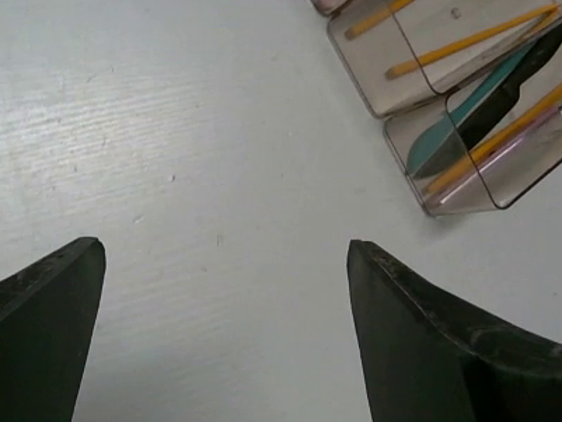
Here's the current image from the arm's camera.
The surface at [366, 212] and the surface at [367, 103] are 7.4 cm apart.
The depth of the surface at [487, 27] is 43.4 cm.
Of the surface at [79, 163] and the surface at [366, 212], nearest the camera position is the surface at [79, 163].
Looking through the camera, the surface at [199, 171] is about 32.0 cm away.
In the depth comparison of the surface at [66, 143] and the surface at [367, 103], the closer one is the surface at [66, 143].
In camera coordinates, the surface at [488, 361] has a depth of 7.1 cm.
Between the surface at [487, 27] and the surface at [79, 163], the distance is 32.8 cm.
